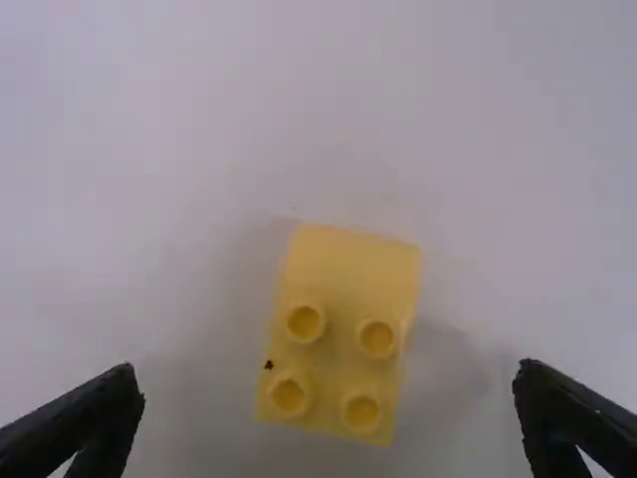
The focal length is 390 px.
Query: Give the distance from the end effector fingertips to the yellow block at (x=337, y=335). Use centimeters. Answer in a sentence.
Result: From the end effector fingertips to the yellow block at (x=337, y=335) it is 1.4 cm.
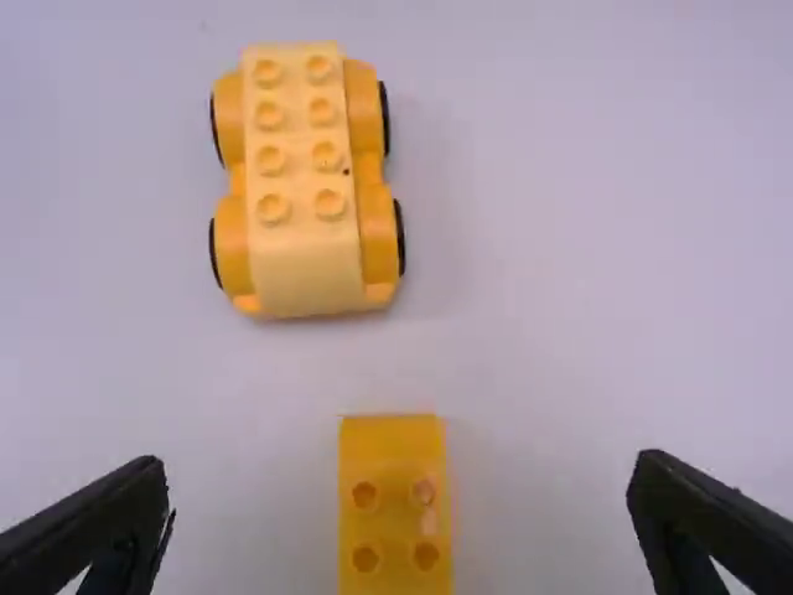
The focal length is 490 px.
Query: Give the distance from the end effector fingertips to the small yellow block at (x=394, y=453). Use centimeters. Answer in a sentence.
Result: From the end effector fingertips to the small yellow block at (x=394, y=453) it is 4.2 cm.
